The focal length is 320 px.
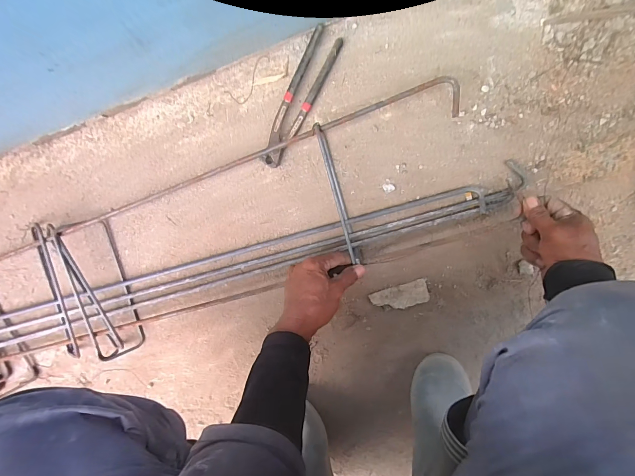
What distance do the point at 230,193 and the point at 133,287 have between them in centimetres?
24.2

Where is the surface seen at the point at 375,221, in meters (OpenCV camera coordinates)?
(0.097, -0.027, 0.541)

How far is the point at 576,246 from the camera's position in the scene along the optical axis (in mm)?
388

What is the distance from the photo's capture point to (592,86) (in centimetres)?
49.0

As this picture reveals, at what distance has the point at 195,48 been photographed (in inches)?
16.77

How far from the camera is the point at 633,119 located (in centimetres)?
49.4

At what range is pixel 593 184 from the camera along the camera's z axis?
0.519 metres

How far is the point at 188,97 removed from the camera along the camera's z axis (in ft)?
1.696

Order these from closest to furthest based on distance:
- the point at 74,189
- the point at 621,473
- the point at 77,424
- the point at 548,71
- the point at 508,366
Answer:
1. the point at 621,473
2. the point at 508,366
3. the point at 77,424
4. the point at 548,71
5. the point at 74,189

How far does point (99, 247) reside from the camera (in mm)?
557

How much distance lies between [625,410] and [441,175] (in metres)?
0.416

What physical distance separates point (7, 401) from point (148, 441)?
0.413 feet

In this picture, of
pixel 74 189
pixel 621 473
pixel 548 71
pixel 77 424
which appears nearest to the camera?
pixel 621 473

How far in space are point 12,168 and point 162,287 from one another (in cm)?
31.4

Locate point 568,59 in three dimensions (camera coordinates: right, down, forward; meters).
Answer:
(0.375, -0.267, 0.483)

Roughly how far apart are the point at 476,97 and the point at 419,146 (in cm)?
11.1

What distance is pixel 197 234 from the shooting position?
1.815 feet

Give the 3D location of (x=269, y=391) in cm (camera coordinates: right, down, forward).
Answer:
(-5.3, 16.8, 35.4)

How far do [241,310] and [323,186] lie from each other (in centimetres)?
25.7

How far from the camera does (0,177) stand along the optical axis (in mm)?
545

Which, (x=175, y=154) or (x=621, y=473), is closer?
(x=621, y=473)

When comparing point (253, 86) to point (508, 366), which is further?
point (253, 86)
